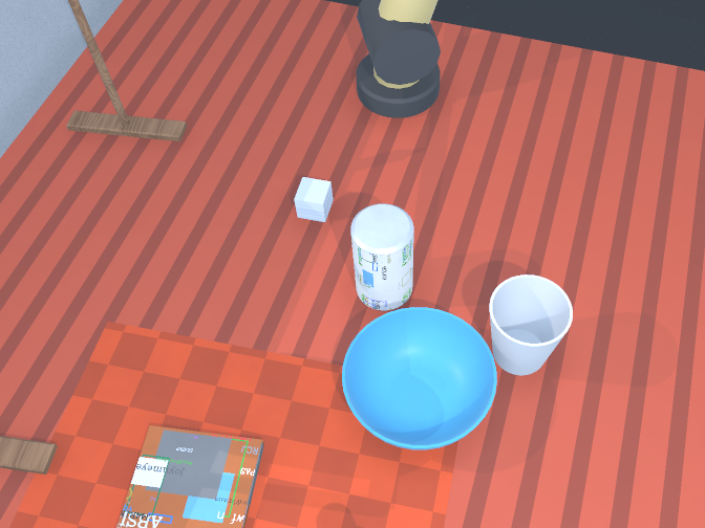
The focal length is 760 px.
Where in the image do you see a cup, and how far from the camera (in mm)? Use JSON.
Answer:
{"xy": [528, 321], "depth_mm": 836}

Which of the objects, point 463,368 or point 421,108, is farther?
point 421,108

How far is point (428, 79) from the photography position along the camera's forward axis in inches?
40.76

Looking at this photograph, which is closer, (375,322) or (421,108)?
(375,322)

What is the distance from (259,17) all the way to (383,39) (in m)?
0.317

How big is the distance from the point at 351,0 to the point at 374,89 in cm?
172.7

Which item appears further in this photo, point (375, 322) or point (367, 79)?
point (367, 79)

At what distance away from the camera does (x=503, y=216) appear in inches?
37.13

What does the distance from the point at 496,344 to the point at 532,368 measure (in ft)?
0.169

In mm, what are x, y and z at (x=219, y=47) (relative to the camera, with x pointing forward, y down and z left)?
(1144, -323, 197)

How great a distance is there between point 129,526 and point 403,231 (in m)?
0.396

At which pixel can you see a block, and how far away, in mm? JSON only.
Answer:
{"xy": [314, 199], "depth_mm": 927}

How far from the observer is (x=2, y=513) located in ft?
2.533

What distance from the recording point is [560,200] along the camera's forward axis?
0.952 metres

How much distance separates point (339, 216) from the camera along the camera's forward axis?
0.957 m

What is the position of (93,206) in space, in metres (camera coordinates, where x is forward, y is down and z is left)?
(0.986, -0.073, 0.329)

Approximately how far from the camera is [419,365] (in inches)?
32.71

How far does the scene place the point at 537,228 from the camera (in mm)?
930

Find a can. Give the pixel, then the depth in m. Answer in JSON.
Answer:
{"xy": [383, 256], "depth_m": 0.780}

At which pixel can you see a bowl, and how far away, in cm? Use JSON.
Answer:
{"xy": [419, 378], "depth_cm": 82.2}

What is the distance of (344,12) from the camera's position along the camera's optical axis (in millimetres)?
1176
